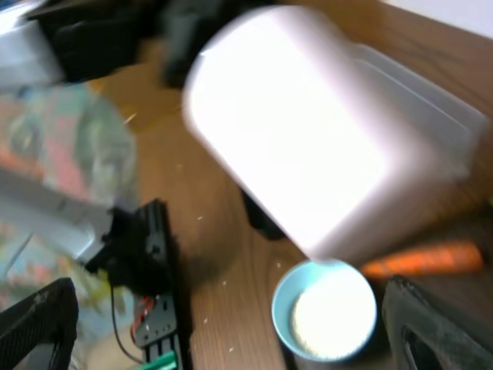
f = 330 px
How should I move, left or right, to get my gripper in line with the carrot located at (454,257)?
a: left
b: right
b: right
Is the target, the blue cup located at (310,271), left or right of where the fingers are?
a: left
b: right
b: right
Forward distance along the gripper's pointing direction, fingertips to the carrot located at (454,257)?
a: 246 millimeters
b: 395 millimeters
a: 246 millimeters
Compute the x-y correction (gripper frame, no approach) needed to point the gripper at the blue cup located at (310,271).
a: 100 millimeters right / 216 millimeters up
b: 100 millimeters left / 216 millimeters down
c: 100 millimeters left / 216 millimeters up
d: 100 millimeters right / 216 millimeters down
d: 100 millimeters right / 216 millimeters down
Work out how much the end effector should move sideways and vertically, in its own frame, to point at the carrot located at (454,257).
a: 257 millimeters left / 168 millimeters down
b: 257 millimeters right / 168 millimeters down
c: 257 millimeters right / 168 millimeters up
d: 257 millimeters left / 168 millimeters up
b: 257 millimeters right / 168 millimeters down
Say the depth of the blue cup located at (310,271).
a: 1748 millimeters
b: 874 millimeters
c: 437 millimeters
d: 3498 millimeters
c: 437 millimeters
